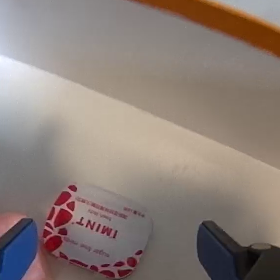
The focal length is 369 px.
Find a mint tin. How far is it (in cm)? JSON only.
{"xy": [100, 231], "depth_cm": 21.0}
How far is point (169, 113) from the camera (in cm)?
25.9
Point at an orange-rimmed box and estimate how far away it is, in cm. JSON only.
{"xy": [222, 9], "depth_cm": 17.0}
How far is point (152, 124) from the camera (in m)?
0.27
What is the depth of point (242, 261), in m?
0.09
